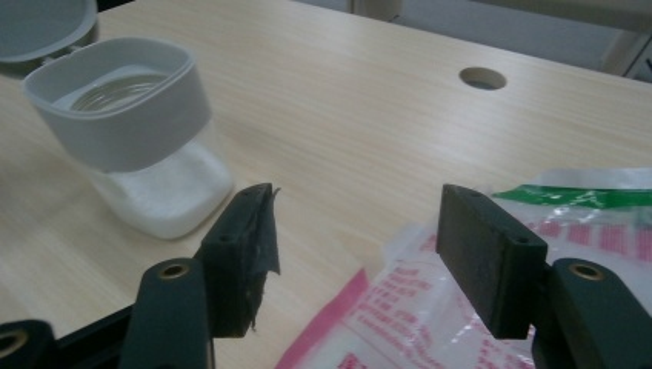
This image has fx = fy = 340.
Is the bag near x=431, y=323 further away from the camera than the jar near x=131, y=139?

No.

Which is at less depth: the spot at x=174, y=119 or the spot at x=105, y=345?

The spot at x=105, y=345.

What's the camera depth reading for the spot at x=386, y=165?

27.5 centimeters.

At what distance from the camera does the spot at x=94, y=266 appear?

21.4 centimeters.

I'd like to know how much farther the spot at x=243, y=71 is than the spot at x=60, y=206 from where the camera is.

13.6 centimeters.

